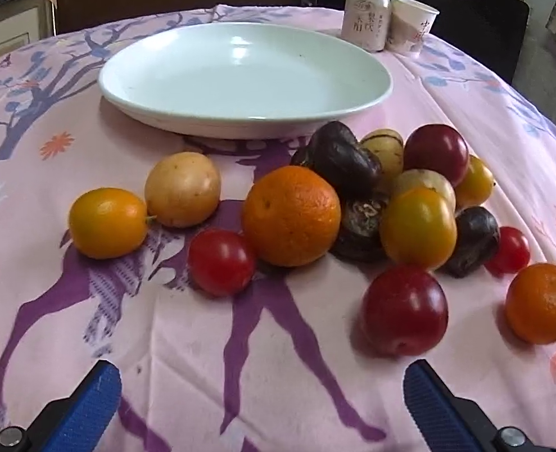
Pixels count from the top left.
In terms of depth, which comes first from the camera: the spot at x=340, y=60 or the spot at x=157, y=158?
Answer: spot at x=157, y=158
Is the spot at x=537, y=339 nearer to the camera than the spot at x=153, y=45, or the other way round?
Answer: spot at x=537, y=339
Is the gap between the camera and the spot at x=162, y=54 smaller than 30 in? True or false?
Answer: True.
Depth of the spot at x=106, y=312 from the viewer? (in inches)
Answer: 6
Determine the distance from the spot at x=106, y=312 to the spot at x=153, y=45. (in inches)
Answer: 12
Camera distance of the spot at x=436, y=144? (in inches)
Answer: 7
